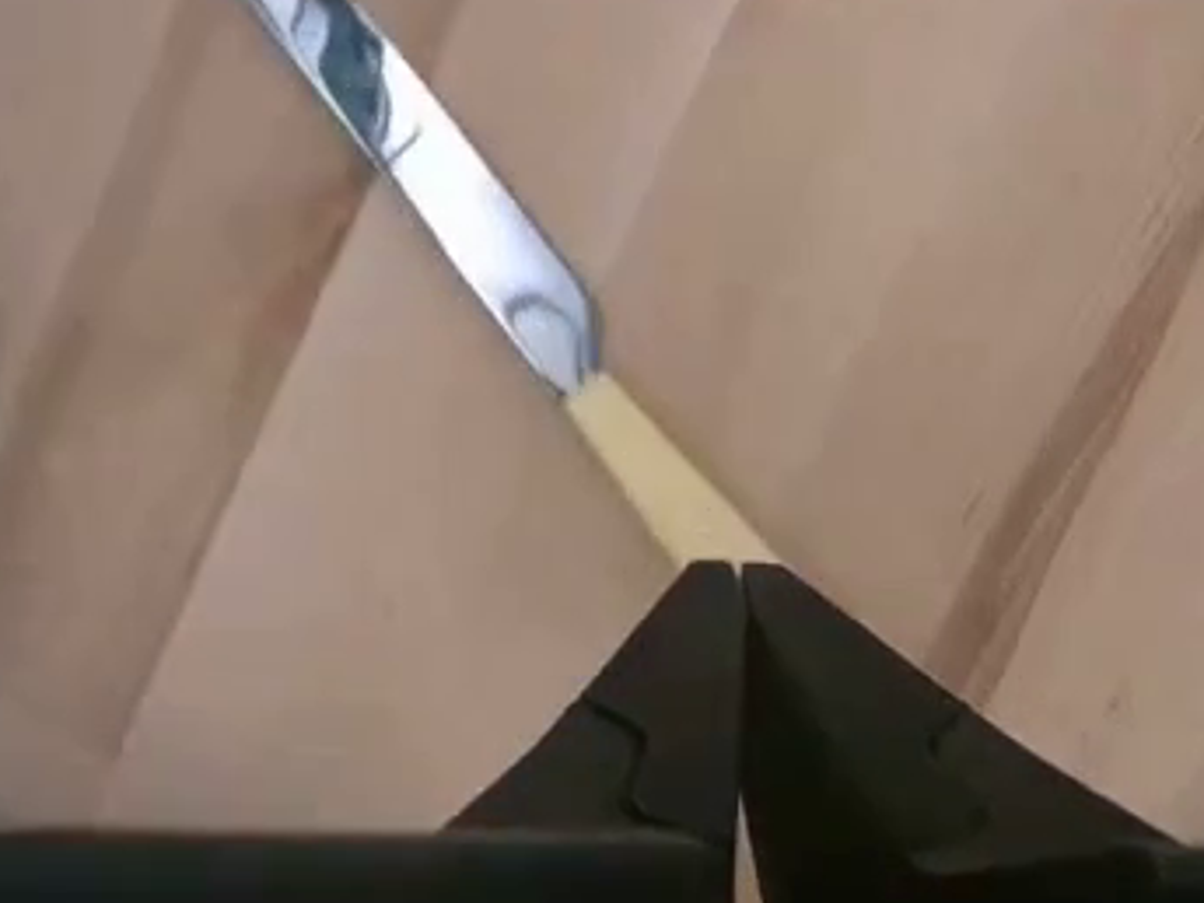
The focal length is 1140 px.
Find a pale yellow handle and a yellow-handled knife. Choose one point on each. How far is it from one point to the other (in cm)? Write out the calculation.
Pale yellow handle: pixel (698, 526), depth ≈ 20.8 cm
Yellow-handled knife: pixel (379, 96), depth ≈ 20.4 cm
Gap in the image plane ≈ 9.7 cm
Depth gap = 20.8 − 20.4 = 0.4 cm
Total distance = √(gap in the image plane² + depth gap²) = √(9.7² + 0.4²) = 9.7 cm
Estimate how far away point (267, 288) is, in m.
0.210
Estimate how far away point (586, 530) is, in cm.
21.0
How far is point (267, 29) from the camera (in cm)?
20.5
